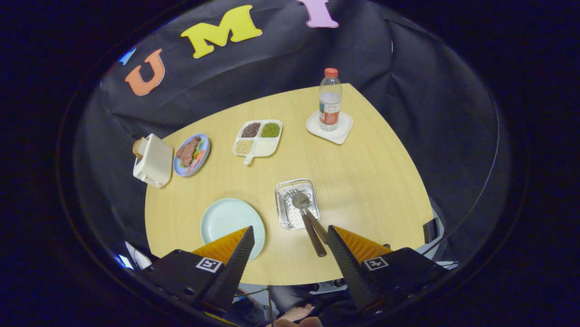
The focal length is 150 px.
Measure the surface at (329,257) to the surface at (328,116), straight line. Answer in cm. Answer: roughly 40.8 centimeters
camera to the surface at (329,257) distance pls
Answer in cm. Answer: roughly 26.0 centimeters
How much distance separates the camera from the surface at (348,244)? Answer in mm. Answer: roughly 96 millimeters
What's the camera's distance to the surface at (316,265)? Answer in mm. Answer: roughly 254 millimeters
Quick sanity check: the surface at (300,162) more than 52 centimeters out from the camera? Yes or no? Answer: no
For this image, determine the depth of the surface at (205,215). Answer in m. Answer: roughly 0.323 meters
